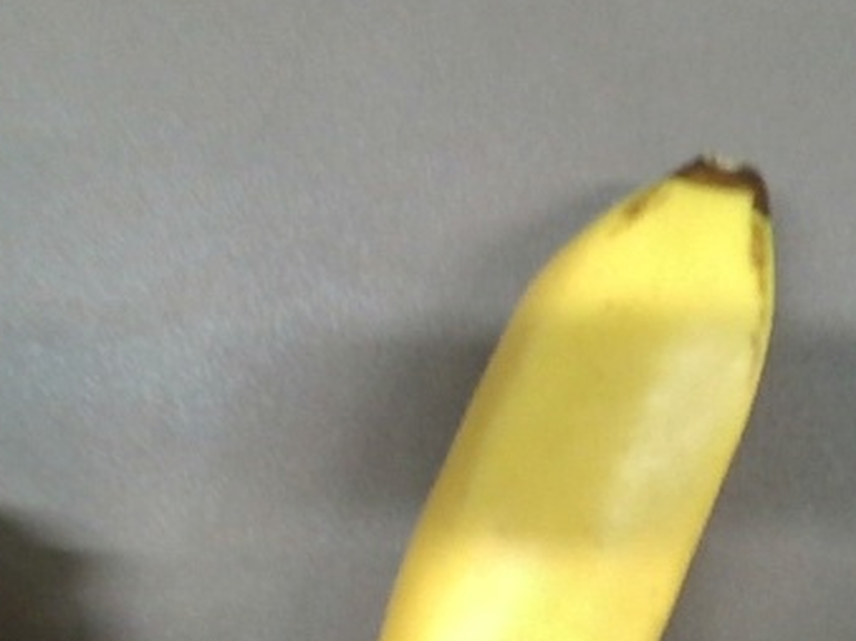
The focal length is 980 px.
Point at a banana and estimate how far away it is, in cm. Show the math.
Location: (566, 508)
Edges: (412, 537), (668, 614)
Size in pixels = sqrt((668 - 412)**2 + (614 - 537)**2) = 267 px
True size ~ 3.6 cm
Distance = focal length * true size / size in pixels = 980 * 3.6 / 267 = 13.2 cm
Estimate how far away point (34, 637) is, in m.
0.167
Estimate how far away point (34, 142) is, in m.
0.167
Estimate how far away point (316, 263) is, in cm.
16.4
